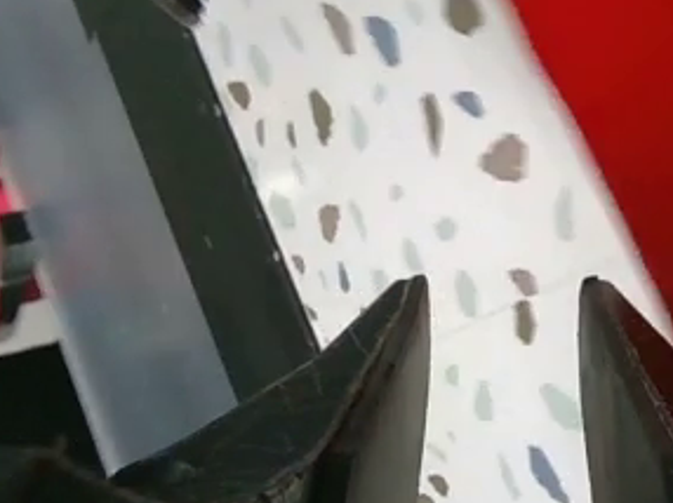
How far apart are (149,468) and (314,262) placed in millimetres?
285

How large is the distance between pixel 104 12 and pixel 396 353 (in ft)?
1.386

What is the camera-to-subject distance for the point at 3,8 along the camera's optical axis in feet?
2.337

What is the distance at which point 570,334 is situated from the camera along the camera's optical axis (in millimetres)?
234

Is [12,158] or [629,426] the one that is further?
[12,158]

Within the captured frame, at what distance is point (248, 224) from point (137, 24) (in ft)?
0.396

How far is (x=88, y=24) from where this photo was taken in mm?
524

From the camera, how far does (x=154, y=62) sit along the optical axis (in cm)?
45.1

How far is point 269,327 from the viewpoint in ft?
1.376

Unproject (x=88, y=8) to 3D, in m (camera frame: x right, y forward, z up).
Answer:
(-0.130, 0.515, 0.130)

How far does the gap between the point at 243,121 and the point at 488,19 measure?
0.577ft

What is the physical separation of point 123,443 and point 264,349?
384 millimetres

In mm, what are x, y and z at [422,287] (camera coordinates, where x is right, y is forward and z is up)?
(14, 147, -6)

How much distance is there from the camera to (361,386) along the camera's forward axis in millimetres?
100

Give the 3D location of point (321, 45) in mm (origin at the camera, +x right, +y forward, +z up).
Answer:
(-5, 306, 68)

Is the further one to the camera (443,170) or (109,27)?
(109,27)

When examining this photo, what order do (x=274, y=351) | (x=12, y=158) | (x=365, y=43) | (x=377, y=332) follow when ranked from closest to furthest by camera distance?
1. (x=377, y=332)
2. (x=365, y=43)
3. (x=274, y=351)
4. (x=12, y=158)

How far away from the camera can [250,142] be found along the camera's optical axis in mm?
386

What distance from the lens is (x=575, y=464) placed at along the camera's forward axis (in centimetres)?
24.9

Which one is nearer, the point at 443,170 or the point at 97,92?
the point at 443,170

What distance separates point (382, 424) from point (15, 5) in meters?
0.653

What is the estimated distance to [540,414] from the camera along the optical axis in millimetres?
258

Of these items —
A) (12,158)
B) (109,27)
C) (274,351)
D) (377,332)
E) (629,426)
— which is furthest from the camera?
(12,158)
